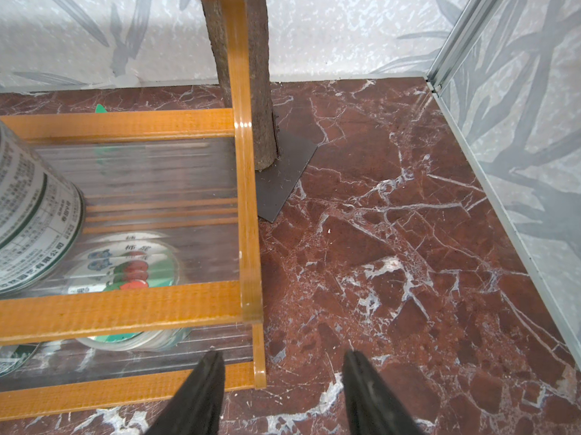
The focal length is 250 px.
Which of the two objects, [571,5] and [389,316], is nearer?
[389,316]

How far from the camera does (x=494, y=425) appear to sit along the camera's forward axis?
0.262m

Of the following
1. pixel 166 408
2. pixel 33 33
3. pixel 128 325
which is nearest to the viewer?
pixel 166 408

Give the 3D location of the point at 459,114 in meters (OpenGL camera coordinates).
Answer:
(0.332, 0.190, -0.509)

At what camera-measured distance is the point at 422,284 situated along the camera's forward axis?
1.042 feet

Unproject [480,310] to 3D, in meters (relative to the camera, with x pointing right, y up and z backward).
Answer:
(0.227, -0.104, -0.311)

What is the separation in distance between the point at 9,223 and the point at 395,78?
0.555 m

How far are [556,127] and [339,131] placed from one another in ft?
0.954

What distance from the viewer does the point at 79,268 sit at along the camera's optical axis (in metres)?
0.143

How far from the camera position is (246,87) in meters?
0.142

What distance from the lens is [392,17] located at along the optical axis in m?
0.439

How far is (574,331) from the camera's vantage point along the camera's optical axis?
0.348m

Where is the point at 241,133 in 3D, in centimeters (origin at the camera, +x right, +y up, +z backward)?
(-2.9, 4.7, -15.0)

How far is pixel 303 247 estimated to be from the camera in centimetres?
32.5

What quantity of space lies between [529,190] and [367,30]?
14.06 inches

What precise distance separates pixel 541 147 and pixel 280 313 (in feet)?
1.414

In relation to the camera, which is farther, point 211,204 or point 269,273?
point 269,273

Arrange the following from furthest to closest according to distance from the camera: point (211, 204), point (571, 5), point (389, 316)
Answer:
point (571, 5), point (389, 316), point (211, 204)

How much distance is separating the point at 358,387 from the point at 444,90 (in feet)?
2.012

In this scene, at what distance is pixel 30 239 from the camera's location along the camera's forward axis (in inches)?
4.70

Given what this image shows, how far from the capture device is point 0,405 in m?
0.211

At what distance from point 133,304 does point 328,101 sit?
41.6 centimetres
